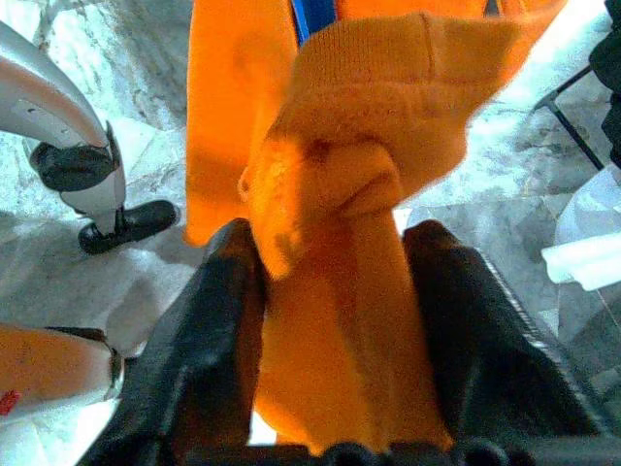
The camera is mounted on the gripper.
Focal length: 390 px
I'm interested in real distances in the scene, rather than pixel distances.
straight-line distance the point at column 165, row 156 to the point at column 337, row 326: 85.3 cm
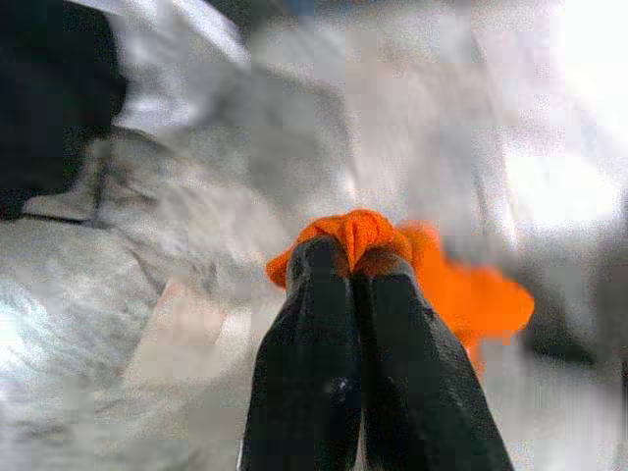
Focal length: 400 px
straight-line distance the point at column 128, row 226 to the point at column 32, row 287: 39.8 cm
